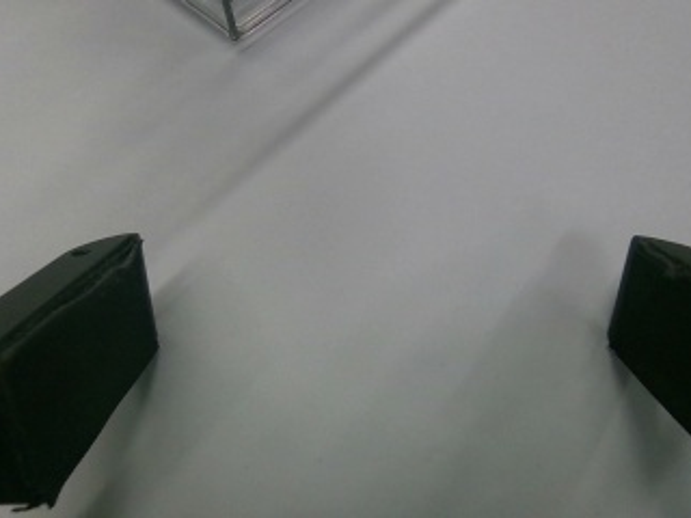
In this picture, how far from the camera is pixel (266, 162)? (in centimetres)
11 cm
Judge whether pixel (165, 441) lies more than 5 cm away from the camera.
yes
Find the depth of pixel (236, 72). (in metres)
0.12 m
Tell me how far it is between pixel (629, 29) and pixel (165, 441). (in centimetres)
16 cm
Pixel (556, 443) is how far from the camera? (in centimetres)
9 cm
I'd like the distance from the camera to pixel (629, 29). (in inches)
5 in
